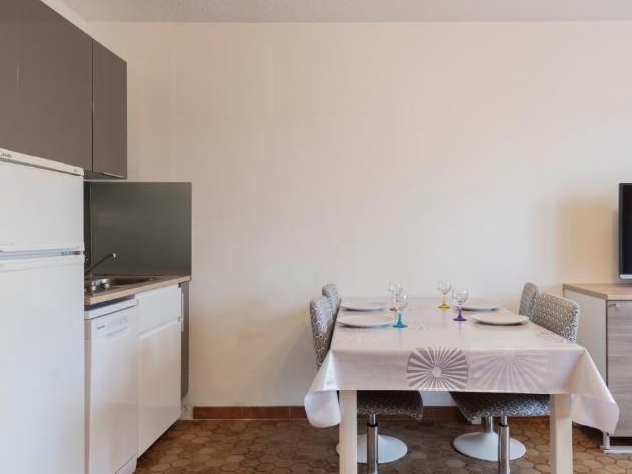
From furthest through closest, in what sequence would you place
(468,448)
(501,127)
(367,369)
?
1. (501,127)
2. (468,448)
3. (367,369)

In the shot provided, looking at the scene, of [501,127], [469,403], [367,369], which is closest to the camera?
[367,369]

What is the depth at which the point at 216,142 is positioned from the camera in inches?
125

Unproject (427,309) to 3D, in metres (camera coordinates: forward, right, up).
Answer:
(2.48, 0.62, -0.39)

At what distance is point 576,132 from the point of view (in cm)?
298

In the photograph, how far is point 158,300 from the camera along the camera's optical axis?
266 centimetres

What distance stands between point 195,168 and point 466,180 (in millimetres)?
1825

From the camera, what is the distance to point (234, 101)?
3162mm

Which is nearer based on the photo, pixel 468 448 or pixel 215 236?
pixel 468 448

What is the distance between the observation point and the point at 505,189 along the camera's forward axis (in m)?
3.01

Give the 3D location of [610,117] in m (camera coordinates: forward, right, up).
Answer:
(2.95, 1.99, 0.81)

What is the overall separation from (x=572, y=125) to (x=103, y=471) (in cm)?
333

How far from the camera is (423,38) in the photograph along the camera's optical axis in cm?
306

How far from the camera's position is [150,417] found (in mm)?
2579

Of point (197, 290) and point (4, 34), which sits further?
point (197, 290)

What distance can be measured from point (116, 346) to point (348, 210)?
1586 mm

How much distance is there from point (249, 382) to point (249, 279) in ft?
2.27

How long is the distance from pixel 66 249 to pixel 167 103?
62.5 inches

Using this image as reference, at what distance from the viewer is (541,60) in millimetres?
3001

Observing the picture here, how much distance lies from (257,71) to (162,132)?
2.49 ft

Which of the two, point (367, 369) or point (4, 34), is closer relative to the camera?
point (367, 369)

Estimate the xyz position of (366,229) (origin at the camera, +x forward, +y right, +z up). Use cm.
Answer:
(308, 35, 5)

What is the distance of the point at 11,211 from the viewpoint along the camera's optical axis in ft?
5.31
